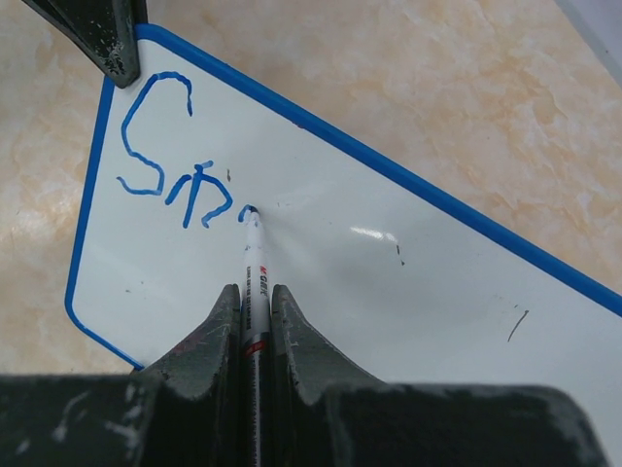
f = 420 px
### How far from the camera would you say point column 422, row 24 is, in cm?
40 cm

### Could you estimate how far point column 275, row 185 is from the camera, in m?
0.19 m

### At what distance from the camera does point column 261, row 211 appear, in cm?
20 cm

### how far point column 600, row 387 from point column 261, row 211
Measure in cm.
17 cm

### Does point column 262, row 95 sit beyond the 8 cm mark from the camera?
yep

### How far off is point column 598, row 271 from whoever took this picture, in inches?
15 in

